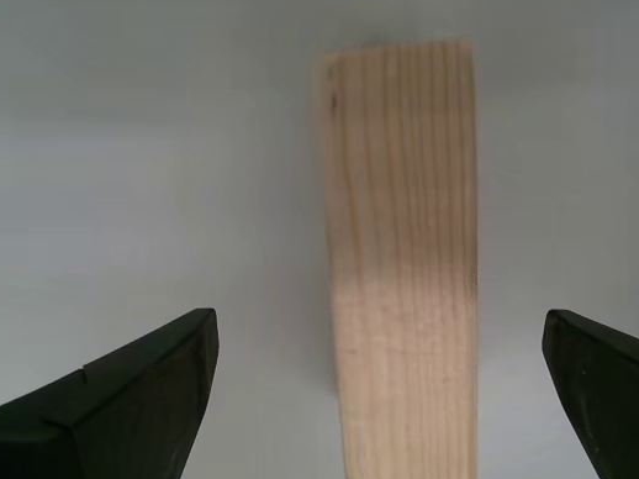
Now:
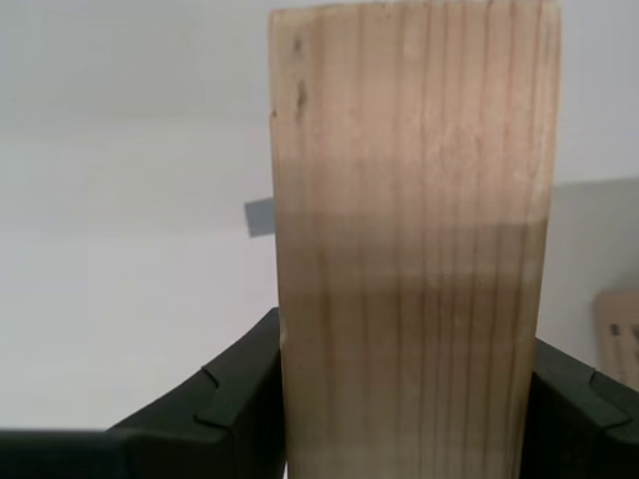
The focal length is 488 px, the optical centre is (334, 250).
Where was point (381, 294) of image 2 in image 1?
moved
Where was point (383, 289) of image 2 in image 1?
moved
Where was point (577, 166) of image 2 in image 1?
out of view
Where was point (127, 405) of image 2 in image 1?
[117, 288]
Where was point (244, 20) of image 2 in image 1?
out of view
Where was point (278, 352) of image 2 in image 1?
on the gripper
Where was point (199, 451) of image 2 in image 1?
on the gripper
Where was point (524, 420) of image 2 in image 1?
on the gripper
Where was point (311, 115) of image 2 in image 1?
moved
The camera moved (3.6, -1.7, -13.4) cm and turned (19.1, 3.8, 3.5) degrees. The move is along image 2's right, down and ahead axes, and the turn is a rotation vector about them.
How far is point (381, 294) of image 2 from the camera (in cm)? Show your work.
Same point in image 1: it moved, so can't triangulate
Estimated depth ≈ 6.1 cm
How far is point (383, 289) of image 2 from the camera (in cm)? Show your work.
Same point in image 1: it moved, so can't triangulate
Estimated depth ≈ 6.1 cm
